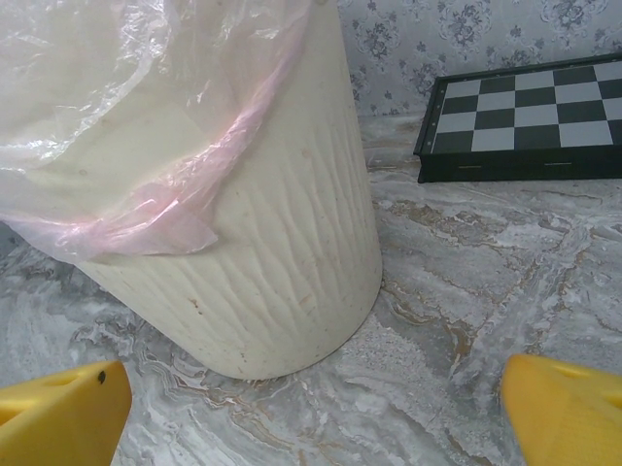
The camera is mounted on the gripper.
Prompt: how far past pixel <331, 35> is pixel <368, 42>, depth-wise
Measure in cm.
Response: ~34.2 centimetres

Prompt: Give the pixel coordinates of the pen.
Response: The camera can't see the pen from here.

Prompt: Point to a checkerboard, then give the depth in cm.
Response: <525, 116>, 40.5 centimetres

